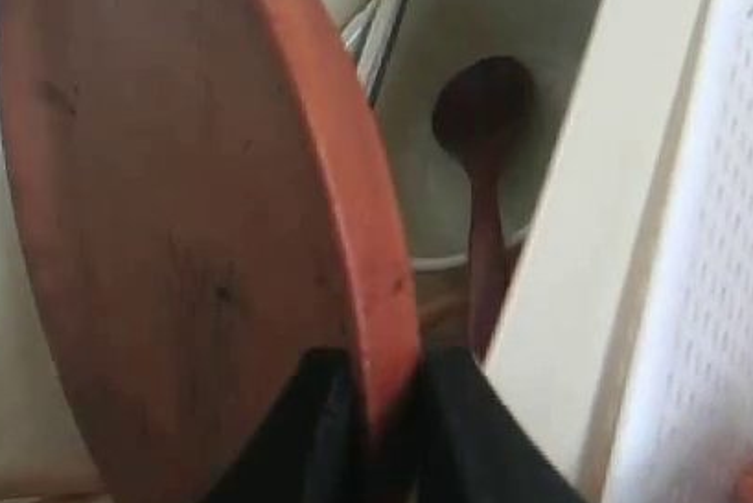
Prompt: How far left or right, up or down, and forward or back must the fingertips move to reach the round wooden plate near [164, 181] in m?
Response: left by 0.042 m, up by 0.011 m, forward by 0.058 m

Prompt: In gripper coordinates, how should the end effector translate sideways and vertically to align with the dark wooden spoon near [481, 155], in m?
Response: right by 0.034 m, down by 0.031 m

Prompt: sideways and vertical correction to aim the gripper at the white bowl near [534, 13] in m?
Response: right by 0.054 m, up by 0.011 m

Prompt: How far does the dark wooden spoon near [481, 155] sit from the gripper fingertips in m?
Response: 0.192 m

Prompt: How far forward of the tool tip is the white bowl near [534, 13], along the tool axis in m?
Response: 0.216 m

